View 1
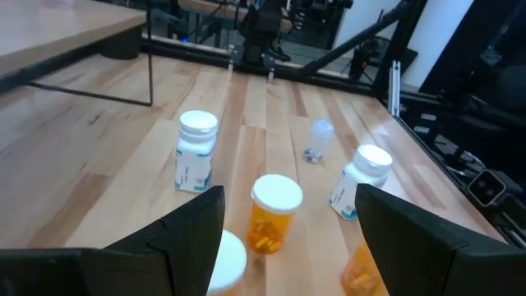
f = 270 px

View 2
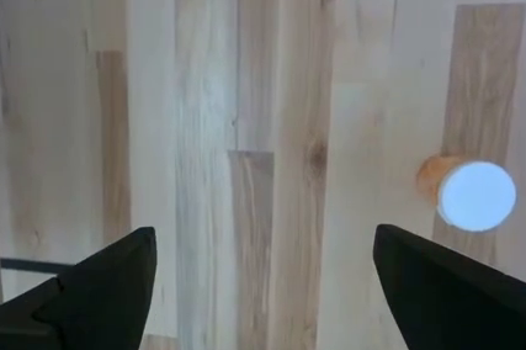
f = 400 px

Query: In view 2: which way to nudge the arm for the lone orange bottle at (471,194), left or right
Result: Going by the photo, right.
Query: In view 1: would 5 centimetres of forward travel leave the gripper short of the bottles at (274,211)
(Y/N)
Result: Y
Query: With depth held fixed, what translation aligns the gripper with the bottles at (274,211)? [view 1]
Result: Move the gripper 0.4 centimetres left and 6.7 centimetres down.
